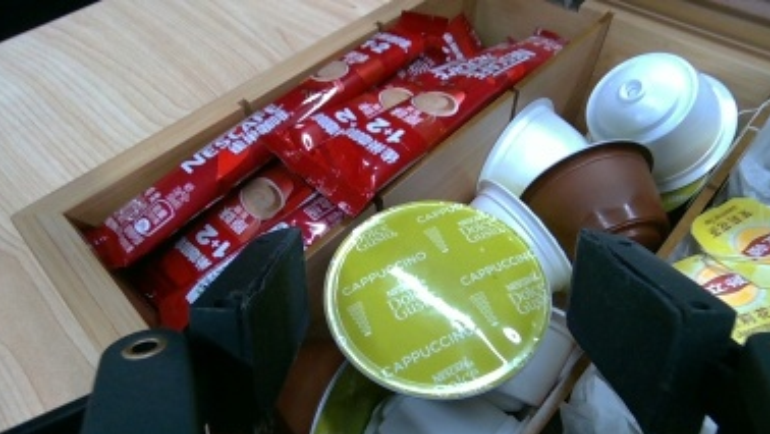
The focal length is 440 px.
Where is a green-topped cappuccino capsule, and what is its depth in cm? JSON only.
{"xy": [436, 290], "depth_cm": 10.3}
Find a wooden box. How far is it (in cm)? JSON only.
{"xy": [612, 33], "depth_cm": 18.8}
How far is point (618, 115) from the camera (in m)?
0.158
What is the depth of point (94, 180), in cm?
13.9
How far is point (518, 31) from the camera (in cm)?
21.5
